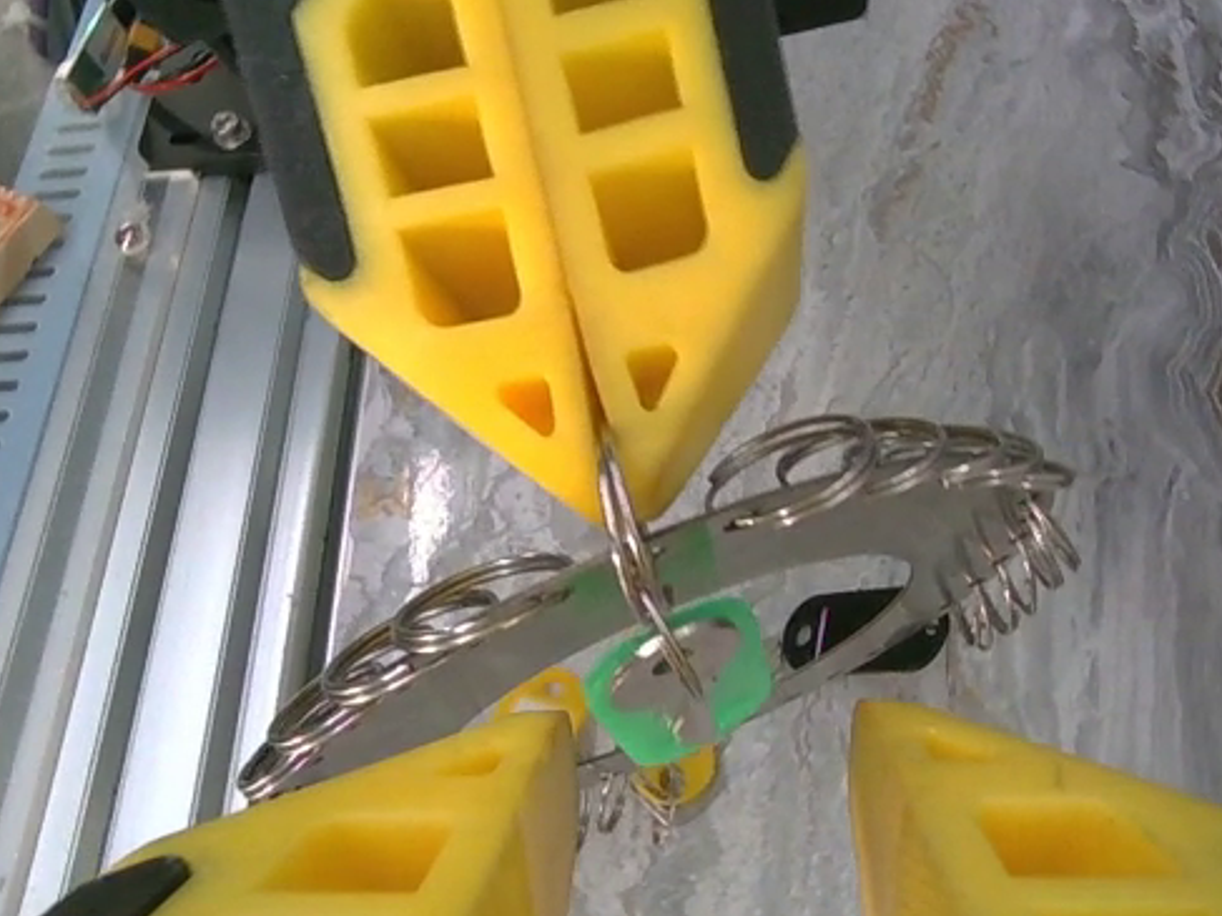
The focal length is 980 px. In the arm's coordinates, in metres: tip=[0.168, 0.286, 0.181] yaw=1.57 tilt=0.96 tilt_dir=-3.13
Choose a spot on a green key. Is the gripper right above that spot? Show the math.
Green key: at (681, 676)
Going straight down, the gripper lands at: (725, 867)
Offset right in the image ≈ -0.004 m
Offset up in the image ≈ 0.011 m
Image right, in the arm's axes = (cos(yaw), sin(yaw)) = (cos(1.57), sin(1.57)) = (0.001, 1.000)
Image up, in the arm's axes = (-sin(yaw), cos(yaw)) = (-1.000, 0.001)
Move = offset right × image right + offset up × image up = -0.004 × (0.001, 1.000) + 0.011 × (-1.000, 0.001) = (-0.011, -0.004) m
Goal = tip + move = (0.168, 0.286) + (-0.011, -0.004) = (0.157, 0.282) m
Length of the move = √((-0.011)² + (-0.004)²) = 0.012 m
Lined up (within 0.02 m)? 0.012 < 0.02, so yes
